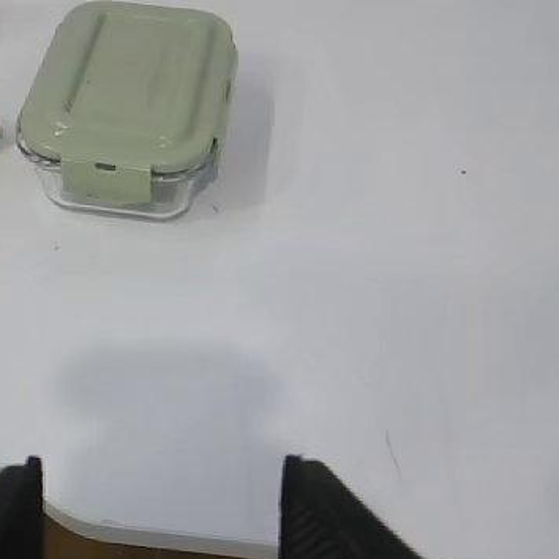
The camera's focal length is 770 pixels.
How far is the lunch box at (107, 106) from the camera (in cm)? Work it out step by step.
Real size ≈ 10.3 cm
Edges: (27, 96), (226, 121)
Size in the image = √((226 − 27)² + (121 − 96)²) = 201 px
Depth = focal length × real size / size in the image = 770 × 10.3 / 201 = 39.5 cm
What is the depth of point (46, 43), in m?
0.53
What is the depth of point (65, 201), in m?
0.43
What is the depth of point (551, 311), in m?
0.40
